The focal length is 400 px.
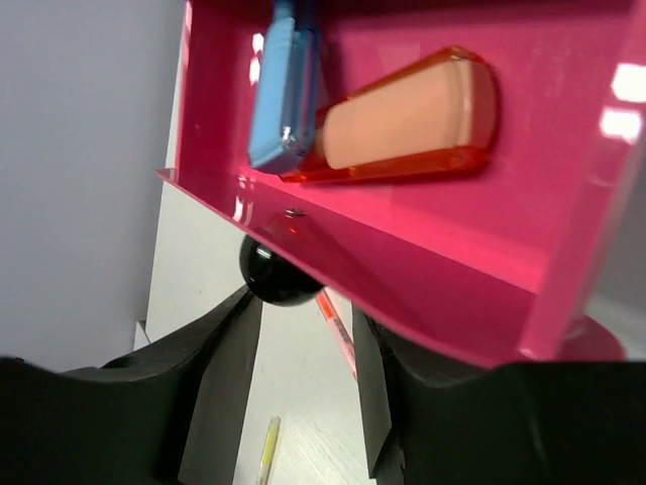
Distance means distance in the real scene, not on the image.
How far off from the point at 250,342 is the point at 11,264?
30.32 inches

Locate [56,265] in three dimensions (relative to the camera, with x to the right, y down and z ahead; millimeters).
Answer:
(-499, 31, 730)

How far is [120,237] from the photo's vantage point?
78.0 centimetres

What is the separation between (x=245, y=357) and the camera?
4.69 inches

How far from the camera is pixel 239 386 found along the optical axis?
0.367ft

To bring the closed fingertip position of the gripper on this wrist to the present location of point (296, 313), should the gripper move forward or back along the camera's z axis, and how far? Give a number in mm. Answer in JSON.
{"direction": "forward", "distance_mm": 234}

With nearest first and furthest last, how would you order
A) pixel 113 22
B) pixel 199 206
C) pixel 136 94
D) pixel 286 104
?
pixel 286 104 < pixel 199 206 < pixel 113 22 < pixel 136 94

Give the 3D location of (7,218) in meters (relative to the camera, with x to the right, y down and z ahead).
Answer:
(-0.536, -0.051, 0.664)

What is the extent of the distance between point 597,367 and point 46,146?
2.679 ft

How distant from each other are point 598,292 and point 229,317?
17.4 centimetres

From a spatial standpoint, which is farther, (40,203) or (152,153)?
(152,153)

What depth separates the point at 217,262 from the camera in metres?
0.535

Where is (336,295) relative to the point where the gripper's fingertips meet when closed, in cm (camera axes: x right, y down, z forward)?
(1.8, 2.3, 18.7)

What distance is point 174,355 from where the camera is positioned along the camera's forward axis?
81 millimetres

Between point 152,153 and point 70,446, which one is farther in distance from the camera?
point 152,153

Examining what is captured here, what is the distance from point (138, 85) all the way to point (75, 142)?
5.94 inches

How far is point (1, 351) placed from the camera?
2.385 feet

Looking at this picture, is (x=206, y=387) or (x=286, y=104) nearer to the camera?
(x=206, y=387)

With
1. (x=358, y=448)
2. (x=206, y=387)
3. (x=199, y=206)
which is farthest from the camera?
(x=199, y=206)

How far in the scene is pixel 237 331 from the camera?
0.349 ft

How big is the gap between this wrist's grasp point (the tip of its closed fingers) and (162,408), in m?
0.094

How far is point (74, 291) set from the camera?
2.508 feet

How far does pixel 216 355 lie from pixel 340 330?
250 mm

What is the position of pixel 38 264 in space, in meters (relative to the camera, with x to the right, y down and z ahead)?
(-0.519, 0.029, 0.713)

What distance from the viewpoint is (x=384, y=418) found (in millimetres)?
78

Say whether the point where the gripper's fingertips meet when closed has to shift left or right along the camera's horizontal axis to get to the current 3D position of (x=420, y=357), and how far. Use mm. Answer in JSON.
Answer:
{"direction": "right", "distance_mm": 26}

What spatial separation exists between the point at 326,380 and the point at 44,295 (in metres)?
0.658
